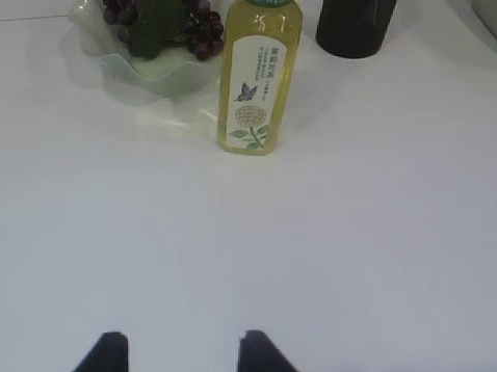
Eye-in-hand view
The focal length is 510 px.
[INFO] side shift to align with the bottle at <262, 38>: 6.6 centimetres right
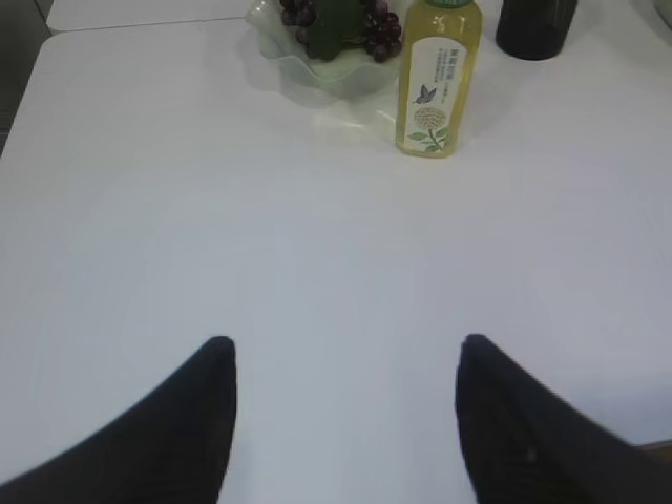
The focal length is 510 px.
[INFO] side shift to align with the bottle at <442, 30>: 7.8 centimetres right
